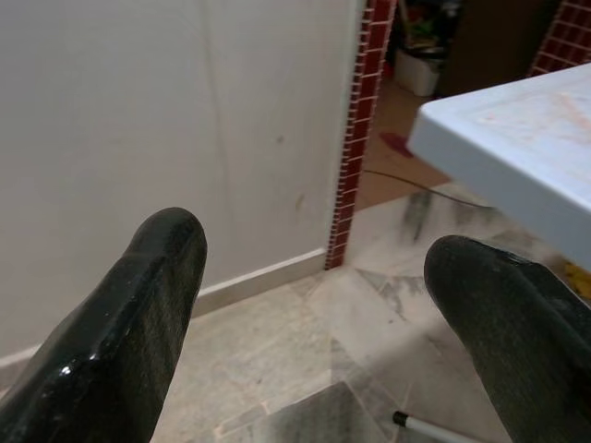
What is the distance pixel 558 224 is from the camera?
26.1 centimetres

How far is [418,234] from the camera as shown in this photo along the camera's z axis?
126.9 centimetres

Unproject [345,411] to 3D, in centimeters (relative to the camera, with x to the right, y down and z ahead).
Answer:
(10.7, 42.4, 82.9)

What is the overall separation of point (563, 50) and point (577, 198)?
1.236 meters

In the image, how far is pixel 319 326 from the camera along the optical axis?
98.3 centimetres

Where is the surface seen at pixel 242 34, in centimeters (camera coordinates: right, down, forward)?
(-9.1, -30.8, 61.7)

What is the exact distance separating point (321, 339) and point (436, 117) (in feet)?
2.431

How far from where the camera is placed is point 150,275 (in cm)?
6.9

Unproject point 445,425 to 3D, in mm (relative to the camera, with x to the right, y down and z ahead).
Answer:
(321, 446, 808)

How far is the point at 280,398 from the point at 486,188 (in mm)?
716

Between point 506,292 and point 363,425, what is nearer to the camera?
point 506,292

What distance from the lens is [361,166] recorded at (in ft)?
2.989

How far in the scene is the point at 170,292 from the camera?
7.5 cm

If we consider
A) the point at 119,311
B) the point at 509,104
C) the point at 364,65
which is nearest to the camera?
the point at 119,311

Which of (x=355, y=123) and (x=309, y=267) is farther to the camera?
(x=309, y=267)

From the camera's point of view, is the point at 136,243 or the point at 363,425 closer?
the point at 136,243

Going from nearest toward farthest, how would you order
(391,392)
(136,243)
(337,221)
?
(136,243), (391,392), (337,221)

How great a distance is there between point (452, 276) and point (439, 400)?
0.900 metres

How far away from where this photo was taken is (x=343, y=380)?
34.55 inches

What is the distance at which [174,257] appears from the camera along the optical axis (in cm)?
7.9

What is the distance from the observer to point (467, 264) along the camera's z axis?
0.087 m

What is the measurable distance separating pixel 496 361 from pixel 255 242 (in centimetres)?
86.7

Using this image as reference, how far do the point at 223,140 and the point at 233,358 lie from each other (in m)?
0.523
